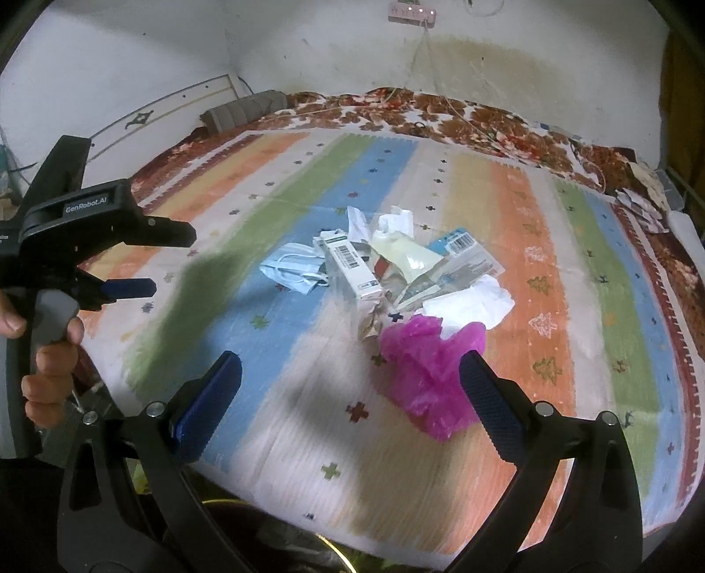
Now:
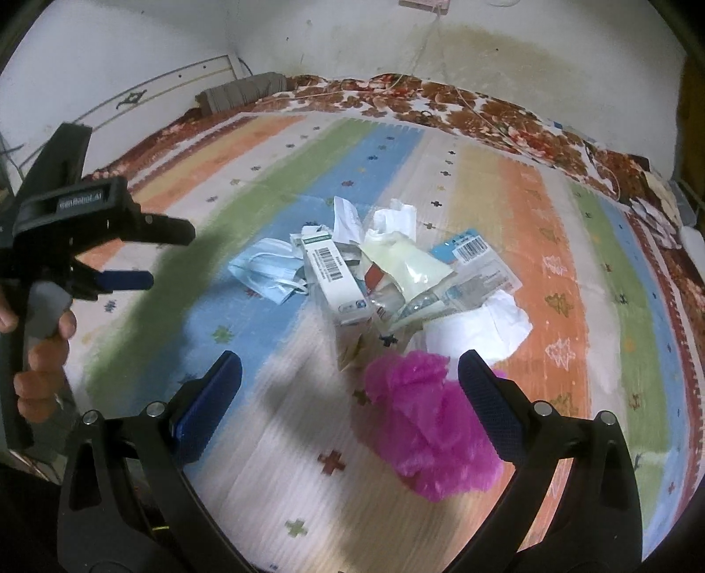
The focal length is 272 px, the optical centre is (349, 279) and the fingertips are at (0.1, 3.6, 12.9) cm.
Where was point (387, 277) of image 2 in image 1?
[391, 267]
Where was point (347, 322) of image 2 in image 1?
[365, 296]
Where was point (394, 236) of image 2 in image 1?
[395, 234]
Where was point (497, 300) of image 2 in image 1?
[483, 282]
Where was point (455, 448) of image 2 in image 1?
[456, 391]
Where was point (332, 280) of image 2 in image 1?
[351, 267]
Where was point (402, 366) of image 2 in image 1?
[407, 324]
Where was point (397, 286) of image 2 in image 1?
[400, 272]
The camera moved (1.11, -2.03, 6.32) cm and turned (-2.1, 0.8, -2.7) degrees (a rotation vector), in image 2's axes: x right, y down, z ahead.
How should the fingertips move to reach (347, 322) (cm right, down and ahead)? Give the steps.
In image 1: (365, 296)
Lens distortion: small
With the camera's turn undone = (365, 296) rotated by (2.1, -0.8, 2.7) degrees = (361, 287)
Parallax in y = 287 - 322 = -35 px
Pixels from centre = 287 - 279 = 8 px
Depth = (focal length · move down - pixels from centre · move ahead) / parallax = (272 · (-2.03) - 8 · 6.32) / (-35) = (-552.16 - 50.56) / (-35) = -602.72 / (-35) = 17.2 cm
Right of the camera = (x - centre x) · depth / focal length = (347 - 349) · 17.2 / 272 = -0.1 cm
Down from the camera = (y - centre y) · depth / focal length = (322 - 279) · 17.2 / 272 = 2.7 cm
From the fingertips = (right, down, depth) - fingertips = (-0.1, 2.7, 17.2) - (0.1, 3.6, 12.9) = (-0.2, -0.9, 4.3) cm
Would the fingertips close on that exact spot? no
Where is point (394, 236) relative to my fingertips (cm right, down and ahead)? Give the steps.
In image 1: (395, 234)
Lens distortion: small
With the camera's turn undone = (395, 234) rotated by (2.1, -0.8, 2.7) degrees = (394, 226)
Parallax in y = 226 - 236 = -10 px
Pixels from centre = 226 - 279 = -53 px
Depth = (focal length · move down - pixels from centre · move ahead) / parallax = (272 · (-2.03) - (-53) · 6.32) / (-10) = (-552.16 - (-334.96)) / (-10) = -217.2 / (-10) = 21.7 cm
Right of the camera = (x - centre x) · depth / focal length = (394 - 349) · 21.7 / 272 = 3.6 cm
Down from the camera = (y - centre y) · depth / focal length = (236 - 279) · 21.7 / 272 = -3.4 cm
From the fingertips = (right, down, depth) - fingertips = (3.6, -3.4, 21.7) - (0.1, 3.6, 12.9) = (3.5, -7.0, 8.8) cm
Would the fingertips close on that exact spot? no
